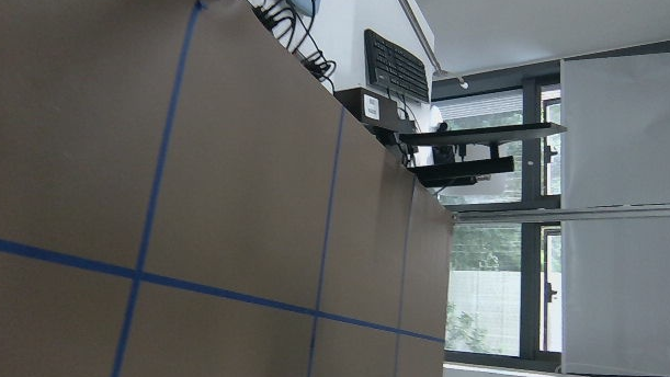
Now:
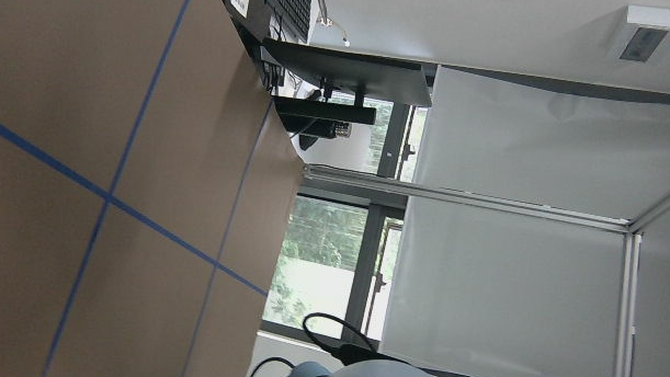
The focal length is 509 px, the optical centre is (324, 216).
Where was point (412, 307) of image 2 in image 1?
[592, 314]
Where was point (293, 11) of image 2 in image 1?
[412, 85]
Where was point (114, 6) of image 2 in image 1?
[295, 174]
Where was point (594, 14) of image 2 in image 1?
out of view
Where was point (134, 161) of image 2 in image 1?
[327, 278]
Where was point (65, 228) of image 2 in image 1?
[295, 348]
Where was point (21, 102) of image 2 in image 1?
[256, 273]
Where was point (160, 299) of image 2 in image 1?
[364, 376]
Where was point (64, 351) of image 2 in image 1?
out of view
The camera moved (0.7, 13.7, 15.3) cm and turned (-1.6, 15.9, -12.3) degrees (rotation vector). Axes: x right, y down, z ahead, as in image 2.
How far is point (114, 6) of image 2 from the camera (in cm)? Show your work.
Match in image 1: (295, 174)
Lens distortion: small
Corrected for the turn = (295, 174) rotated by (1.6, -15.9, 12.3) degrees = (160, 136)
Parallax in y = 136 - 6 = 130 px
Pixels from centre = 136 - 216 = -80 px
Depth = (focal length * move down - pixels from centre * move ahead) / parallax = (509 * 13.7 - (-80) * 15.3) / 130 = (6973.3 - (-1224)) / 130 = 8197.3 / 130 = 63.1 cm
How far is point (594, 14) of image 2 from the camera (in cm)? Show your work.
Match in image 1: out of view, so can't triangulate
Estimated depth ~ 227.8 cm
